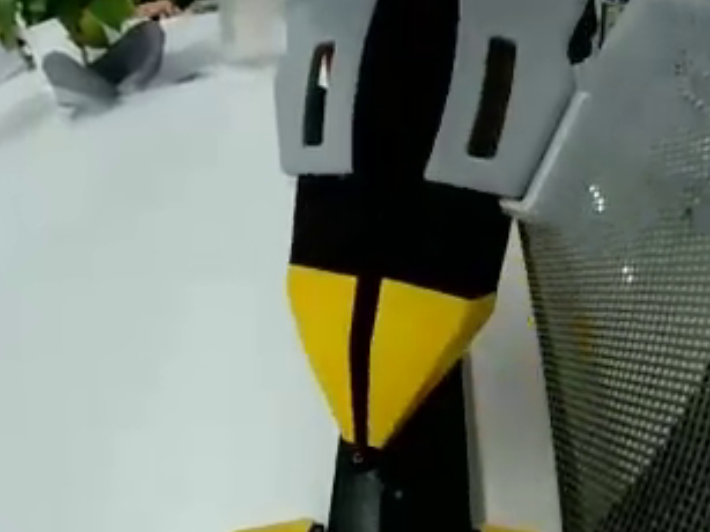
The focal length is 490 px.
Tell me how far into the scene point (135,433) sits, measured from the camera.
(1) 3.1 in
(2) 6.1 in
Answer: (2)
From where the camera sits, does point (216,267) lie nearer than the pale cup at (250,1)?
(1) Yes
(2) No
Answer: (1)
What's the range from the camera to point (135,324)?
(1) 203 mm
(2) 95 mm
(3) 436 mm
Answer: (1)
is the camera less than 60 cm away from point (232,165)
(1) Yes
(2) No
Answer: (1)
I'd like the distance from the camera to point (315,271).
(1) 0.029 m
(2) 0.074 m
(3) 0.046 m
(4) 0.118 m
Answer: (4)
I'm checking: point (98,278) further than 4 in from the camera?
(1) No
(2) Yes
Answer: (2)
